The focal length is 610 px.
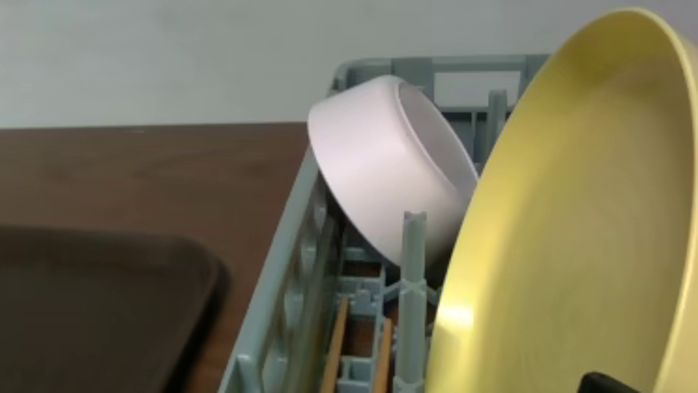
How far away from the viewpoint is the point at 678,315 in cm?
12.6

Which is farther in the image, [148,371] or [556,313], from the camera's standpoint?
[148,371]

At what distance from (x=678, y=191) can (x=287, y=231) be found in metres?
0.145

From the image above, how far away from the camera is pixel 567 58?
0.234m

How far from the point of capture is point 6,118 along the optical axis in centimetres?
63.1

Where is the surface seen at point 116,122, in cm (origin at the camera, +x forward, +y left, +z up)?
(62.7, 25.0, 8.0)

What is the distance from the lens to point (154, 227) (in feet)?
1.502

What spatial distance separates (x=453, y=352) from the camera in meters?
0.286

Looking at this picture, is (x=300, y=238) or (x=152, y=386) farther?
(x=152, y=386)

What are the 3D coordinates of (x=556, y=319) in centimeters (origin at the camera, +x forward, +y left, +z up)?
(23.7, -7.6, -4.6)

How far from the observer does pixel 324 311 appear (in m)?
0.337

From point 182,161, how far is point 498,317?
1.196 ft

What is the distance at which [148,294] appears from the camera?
1.261 ft

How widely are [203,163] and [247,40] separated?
0.420 ft

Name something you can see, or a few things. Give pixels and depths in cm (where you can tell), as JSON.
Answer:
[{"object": "table", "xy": [40, 173], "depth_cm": 54.5}, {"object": "white bowl", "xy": [395, 165], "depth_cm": 31.4}, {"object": "yellow plate", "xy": [601, 287], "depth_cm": 21.4}, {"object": "grey rack", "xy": [274, 362]}]

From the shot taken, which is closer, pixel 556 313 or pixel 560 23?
pixel 556 313

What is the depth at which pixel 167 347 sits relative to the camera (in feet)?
1.121

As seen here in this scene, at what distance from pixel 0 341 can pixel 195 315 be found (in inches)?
4.79
